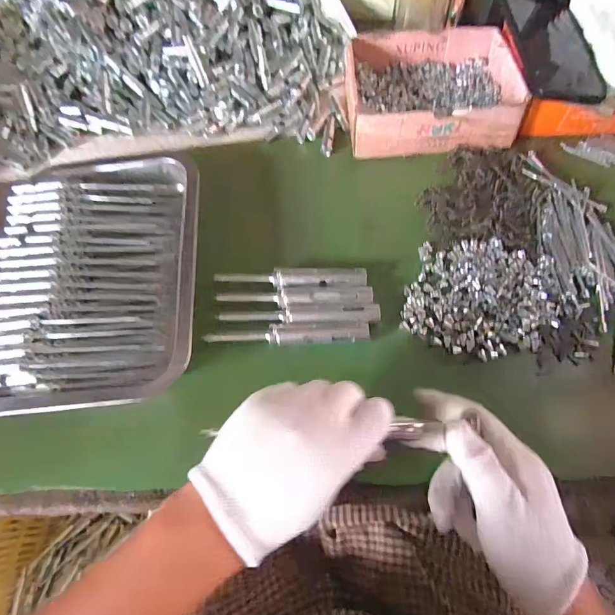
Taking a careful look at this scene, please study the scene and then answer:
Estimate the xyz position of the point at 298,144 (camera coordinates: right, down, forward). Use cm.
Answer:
(-0.7, -18.3, 45.7)

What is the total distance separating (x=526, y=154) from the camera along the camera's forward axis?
41.9cm

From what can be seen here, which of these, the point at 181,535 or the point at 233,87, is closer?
the point at 181,535

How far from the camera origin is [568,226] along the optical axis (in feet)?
1.237

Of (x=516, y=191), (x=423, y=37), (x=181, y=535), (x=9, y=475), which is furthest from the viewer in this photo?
(x=423, y=37)

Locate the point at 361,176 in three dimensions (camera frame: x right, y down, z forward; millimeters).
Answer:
(62, -143, 439)

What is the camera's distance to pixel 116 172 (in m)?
0.416

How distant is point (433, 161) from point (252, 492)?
0.378 meters

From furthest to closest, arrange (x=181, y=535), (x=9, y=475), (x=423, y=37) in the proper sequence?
(x=423, y=37) → (x=9, y=475) → (x=181, y=535)

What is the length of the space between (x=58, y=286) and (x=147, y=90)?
0.274m

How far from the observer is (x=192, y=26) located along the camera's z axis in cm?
49.3

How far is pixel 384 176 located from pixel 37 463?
0.423m

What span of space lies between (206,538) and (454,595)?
0.292m

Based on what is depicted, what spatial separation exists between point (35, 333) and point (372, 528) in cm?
37.0

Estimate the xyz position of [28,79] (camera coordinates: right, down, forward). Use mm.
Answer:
(-317, -260, 492)

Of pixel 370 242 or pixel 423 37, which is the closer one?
pixel 370 242

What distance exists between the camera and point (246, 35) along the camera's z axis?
506 millimetres

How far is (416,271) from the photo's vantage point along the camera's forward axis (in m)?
0.374

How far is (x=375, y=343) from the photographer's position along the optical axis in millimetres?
342

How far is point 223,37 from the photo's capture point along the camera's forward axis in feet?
1.628

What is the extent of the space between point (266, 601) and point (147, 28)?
65.4cm

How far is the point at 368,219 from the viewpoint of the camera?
41.7 cm

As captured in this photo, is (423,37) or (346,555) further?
(423,37)
